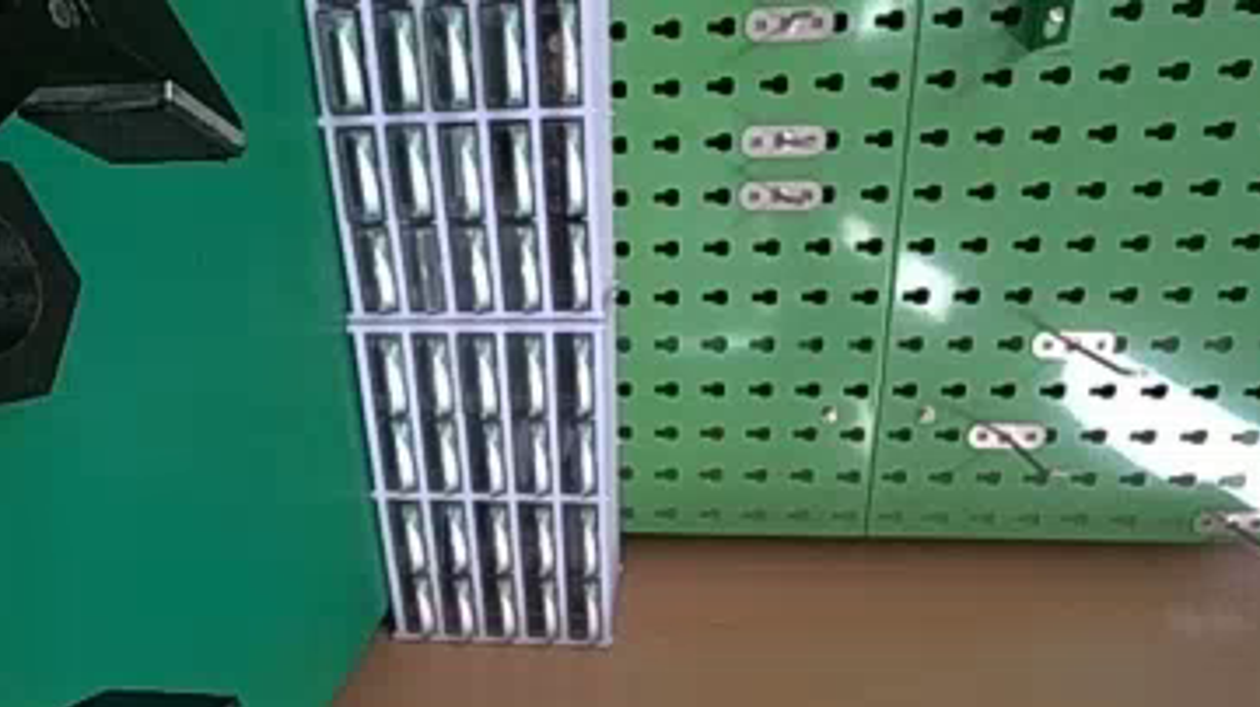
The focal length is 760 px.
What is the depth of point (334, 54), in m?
0.581
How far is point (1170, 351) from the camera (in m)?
0.747
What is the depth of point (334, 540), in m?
0.644
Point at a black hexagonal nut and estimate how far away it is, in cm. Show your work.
Pixel: (19, 274)
Edges: (14, 174), (27, 398)
Span in the image = sqrt((27 - 14)**2 + (398 - 174)**2) = 224 px
Actual span ~ 8.2 cm
Distance = focal length * actual span / span in the image = 760 * 8.2 / 224 = 27.8 cm
